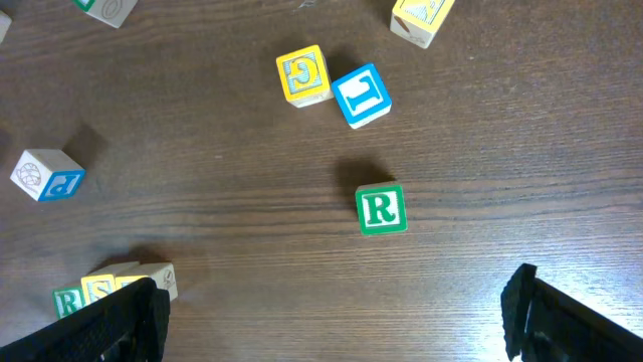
I'd like to know the width of the green-framed cube at column 378, row 197.
Answer:
roughly 3.0 centimeters
Camera-to-green-framed cube at column 378, row 197 range?
Answer:
roughly 21.2 centimeters
